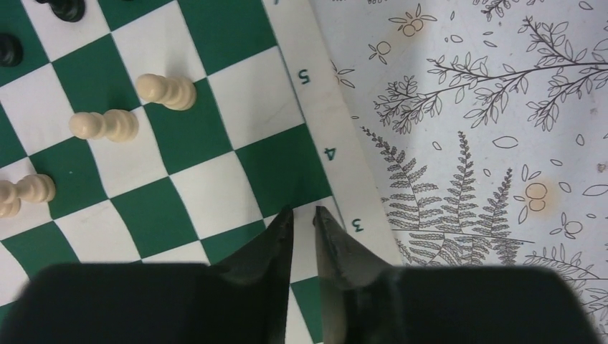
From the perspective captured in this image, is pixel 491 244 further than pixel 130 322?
Yes

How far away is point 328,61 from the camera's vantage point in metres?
0.139

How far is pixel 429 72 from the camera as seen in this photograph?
0.135 metres

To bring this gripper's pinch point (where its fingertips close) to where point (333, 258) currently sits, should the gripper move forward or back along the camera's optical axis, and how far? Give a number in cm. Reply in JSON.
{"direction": "back", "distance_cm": 6.5}

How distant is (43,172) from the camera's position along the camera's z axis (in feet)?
0.543

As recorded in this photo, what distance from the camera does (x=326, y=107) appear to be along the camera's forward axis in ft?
0.465

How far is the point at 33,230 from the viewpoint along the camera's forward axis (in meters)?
0.173

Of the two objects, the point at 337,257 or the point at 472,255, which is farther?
the point at 472,255

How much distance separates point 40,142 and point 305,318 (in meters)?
0.168

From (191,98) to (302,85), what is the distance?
0.052 metres

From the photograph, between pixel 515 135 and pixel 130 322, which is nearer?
pixel 130 322

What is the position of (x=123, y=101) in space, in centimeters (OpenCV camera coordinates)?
(-9.1, -3.7, 15.2)

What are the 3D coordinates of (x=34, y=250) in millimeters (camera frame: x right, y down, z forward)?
(-155, 43, 175)

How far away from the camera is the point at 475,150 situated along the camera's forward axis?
0.455 ft

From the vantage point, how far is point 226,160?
0.496 ft

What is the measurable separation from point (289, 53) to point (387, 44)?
0.043 m

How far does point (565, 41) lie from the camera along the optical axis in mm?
127

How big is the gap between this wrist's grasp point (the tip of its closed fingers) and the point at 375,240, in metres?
0.036

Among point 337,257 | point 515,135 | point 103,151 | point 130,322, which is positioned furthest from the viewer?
point 103,151

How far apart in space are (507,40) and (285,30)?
0.095 meters

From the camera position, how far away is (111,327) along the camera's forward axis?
0.098 ft

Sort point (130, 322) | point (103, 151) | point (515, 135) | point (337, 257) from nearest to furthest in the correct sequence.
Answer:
point (130, 322)
point (337, 257)
point (515, 135)
point (103, 151)

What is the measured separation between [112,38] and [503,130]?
0.187 meters

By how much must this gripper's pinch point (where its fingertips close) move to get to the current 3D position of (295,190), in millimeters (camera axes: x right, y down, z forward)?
(-5, -11, 1)

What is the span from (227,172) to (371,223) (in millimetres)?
74

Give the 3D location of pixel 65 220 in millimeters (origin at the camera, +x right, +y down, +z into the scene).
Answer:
(-133, 25, 169)

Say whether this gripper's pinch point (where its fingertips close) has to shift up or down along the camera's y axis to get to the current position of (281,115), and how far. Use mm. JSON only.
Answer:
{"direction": "up", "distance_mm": 46}
